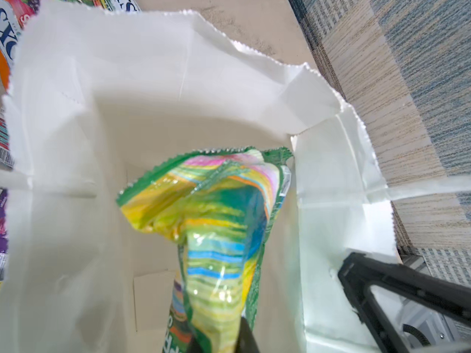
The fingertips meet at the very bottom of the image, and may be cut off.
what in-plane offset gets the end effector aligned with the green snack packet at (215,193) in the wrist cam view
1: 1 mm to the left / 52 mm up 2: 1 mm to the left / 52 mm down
1
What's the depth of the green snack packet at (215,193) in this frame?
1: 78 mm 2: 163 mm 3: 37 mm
1
